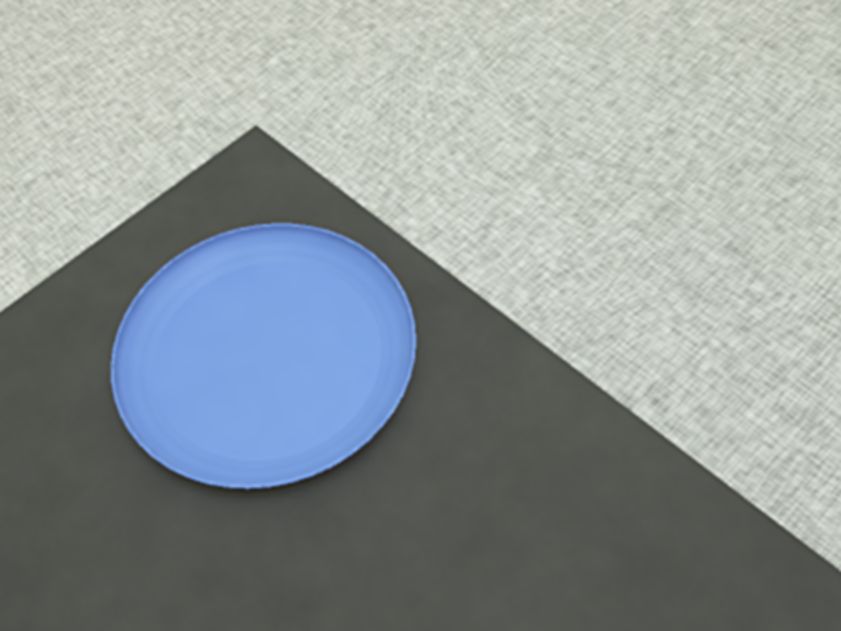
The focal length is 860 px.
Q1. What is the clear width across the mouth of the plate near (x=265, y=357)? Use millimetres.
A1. about 224 mm

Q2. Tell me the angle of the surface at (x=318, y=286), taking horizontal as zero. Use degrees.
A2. about 0 deg

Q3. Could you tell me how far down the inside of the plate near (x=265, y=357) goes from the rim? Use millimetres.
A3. about 16 mm

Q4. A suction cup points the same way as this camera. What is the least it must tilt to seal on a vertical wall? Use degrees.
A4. about 57 deg

